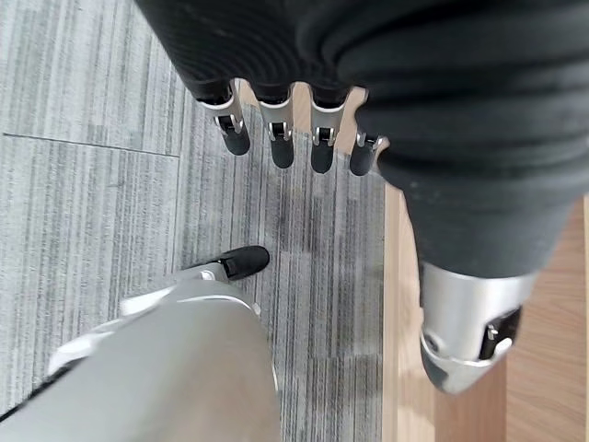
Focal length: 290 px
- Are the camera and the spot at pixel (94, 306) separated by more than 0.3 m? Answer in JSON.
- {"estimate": true}
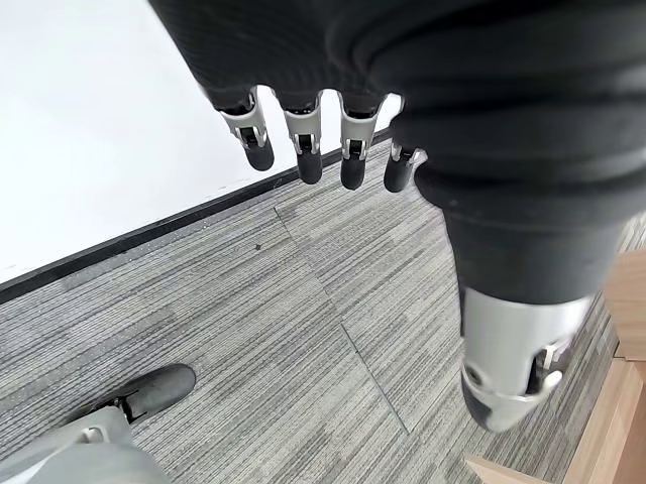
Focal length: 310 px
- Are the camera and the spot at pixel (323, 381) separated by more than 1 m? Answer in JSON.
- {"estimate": false}
